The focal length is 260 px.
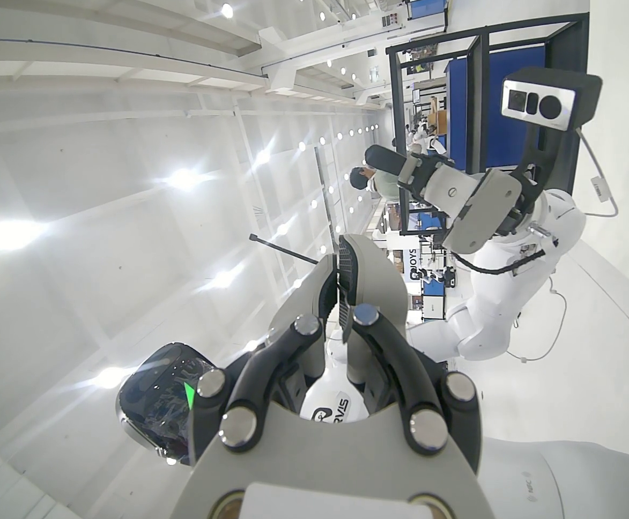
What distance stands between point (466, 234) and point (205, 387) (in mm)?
236

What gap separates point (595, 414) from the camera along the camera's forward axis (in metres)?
1.238

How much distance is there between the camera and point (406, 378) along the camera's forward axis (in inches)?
2.60

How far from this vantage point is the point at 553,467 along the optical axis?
329 mm

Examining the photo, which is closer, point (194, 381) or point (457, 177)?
point (457, 177)

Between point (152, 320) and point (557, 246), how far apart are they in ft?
14.441

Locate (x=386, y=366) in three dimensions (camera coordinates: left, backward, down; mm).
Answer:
(-22, -73, 31)

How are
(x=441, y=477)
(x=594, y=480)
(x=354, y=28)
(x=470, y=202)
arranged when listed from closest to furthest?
(x=441, y=477)
(x=470, y=202)
(x=594, y=480)
(x=354, y=28)

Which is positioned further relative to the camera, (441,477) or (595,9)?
(595,9)

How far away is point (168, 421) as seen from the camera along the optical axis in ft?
1.401

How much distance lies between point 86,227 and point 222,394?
4.161 meters

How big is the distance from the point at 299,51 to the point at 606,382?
19.482 ft

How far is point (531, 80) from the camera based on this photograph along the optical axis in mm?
178

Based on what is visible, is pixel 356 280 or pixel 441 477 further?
pixel 356 280

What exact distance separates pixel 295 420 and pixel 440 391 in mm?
40

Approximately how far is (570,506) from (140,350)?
4.428 m

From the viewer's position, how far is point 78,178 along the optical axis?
10.016 feet

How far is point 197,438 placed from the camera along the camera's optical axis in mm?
67

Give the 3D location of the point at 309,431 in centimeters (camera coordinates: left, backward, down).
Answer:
(0.1, -6.2, 4.2)

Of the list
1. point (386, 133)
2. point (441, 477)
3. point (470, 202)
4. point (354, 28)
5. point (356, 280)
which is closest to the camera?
point (441, 477)

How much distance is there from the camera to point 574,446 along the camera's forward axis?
13.95 inches

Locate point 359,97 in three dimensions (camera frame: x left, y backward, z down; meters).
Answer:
(-1.267, -6.698, -4.391)

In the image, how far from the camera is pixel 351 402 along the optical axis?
396 mm
